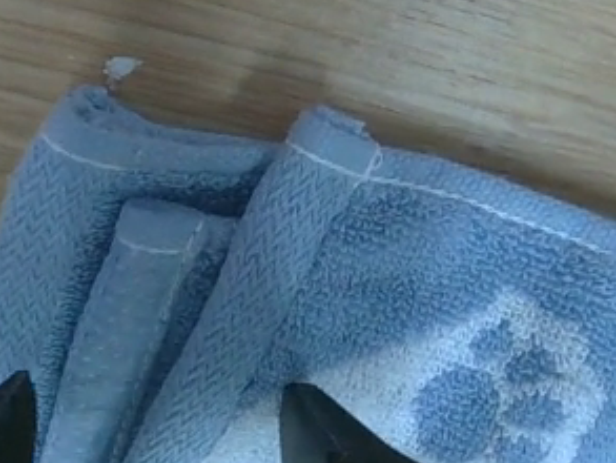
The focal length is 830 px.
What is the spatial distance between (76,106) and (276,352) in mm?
54

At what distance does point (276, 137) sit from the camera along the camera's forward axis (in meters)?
0.144

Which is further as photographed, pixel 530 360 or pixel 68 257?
pixel 530 360

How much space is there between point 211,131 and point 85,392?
0.167 feet

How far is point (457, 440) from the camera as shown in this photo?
158mm

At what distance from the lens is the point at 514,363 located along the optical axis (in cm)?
15.4

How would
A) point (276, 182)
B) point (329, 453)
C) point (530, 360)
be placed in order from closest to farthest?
point (329, 453), point (276, 182), point (530, 360)

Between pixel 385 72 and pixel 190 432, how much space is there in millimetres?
70

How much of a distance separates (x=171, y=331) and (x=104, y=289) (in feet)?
0.047

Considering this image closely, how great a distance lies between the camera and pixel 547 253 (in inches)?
5.80

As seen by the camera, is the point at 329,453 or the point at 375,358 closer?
the point at 329,453

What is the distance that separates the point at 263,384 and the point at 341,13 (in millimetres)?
64

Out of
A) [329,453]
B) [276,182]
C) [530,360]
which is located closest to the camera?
[329,453]

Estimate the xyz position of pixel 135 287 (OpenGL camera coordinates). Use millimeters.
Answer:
(-28, -9, -133)

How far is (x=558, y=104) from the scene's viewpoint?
15.1 centimetres

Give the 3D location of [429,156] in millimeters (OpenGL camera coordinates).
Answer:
(19, 12, -141)

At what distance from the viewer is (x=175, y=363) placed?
143mm

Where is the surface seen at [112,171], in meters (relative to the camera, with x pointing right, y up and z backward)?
(-0.030, 0.009, -0.127)

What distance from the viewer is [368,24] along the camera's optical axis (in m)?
0.138

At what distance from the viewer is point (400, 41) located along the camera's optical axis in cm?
14.0

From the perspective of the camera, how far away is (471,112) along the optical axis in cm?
14.9
